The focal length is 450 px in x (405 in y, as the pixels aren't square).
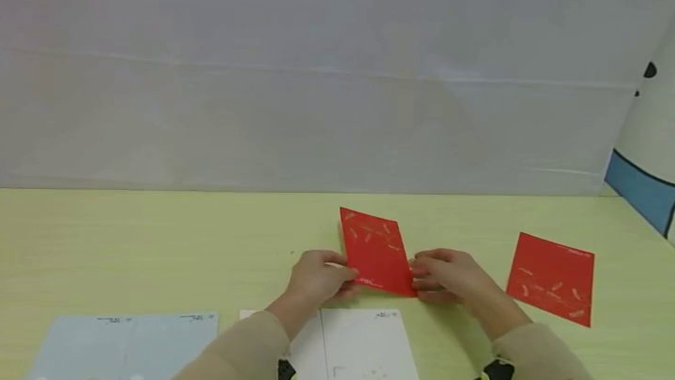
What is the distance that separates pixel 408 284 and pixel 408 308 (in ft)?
0.111

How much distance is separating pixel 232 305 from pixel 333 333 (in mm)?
122

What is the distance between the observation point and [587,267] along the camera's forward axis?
635 millimetres

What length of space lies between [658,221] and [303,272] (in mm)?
547

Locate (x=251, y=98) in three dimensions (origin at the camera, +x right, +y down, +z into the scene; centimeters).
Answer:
(-11.4, -13.3, 57.2)

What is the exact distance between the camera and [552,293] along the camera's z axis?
23.45 inches

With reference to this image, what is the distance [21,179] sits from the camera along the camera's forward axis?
1.982 ft

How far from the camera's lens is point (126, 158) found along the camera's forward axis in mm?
595

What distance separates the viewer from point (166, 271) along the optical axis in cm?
54.2

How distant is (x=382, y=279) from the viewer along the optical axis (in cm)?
56.0

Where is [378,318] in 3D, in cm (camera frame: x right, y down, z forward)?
(4.5, 16.3, 53.6)

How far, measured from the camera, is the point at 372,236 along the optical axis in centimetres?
61.3

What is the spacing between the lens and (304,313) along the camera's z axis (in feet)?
1.455

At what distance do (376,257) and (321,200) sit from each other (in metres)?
0.127

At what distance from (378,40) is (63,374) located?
0.549 m

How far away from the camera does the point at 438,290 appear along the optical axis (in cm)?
57.4

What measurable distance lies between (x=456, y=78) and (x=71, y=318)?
0.584 meters

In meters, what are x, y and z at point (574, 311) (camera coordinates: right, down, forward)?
(0.277, 0.157, 0.579)
